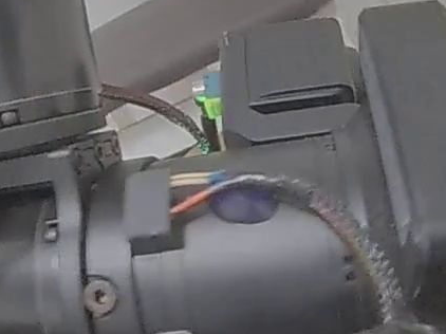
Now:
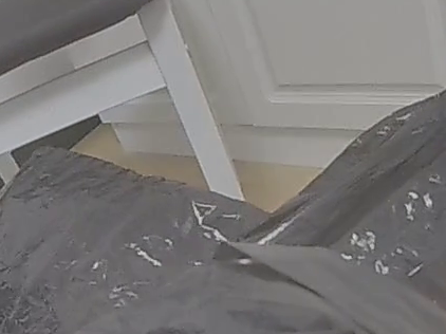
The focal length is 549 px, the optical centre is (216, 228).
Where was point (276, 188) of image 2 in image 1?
hidden
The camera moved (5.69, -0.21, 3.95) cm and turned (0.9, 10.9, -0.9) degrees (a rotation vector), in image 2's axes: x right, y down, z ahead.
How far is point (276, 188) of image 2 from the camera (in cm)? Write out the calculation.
Same point in image 1: hidden, so can't triangulate
Estimated depth ≈ 89.1 cm
